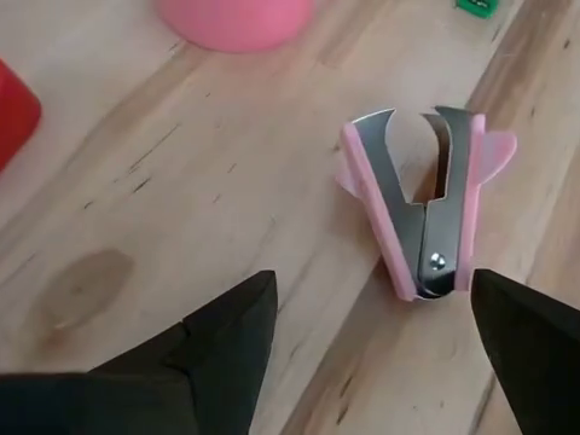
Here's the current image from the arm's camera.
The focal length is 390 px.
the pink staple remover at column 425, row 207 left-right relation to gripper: right
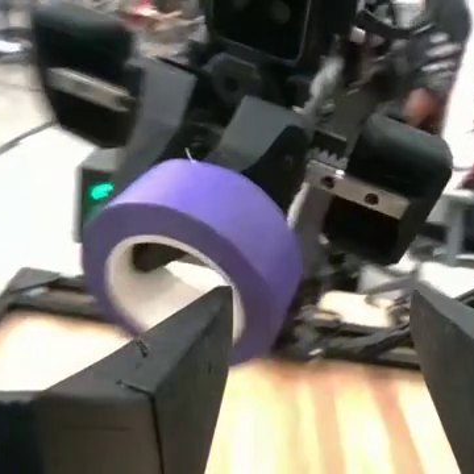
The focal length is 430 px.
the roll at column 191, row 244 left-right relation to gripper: left
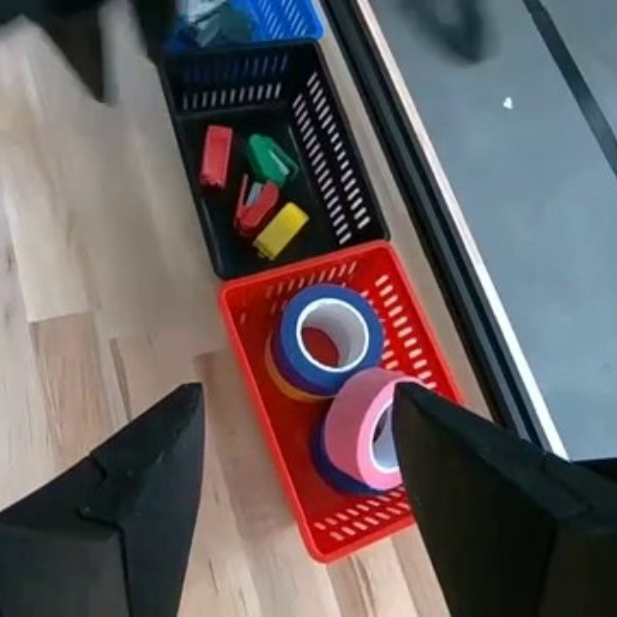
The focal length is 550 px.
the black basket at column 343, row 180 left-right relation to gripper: right
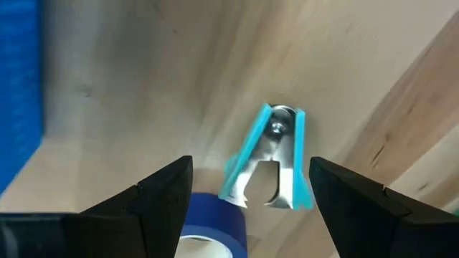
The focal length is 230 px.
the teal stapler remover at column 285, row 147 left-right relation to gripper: right
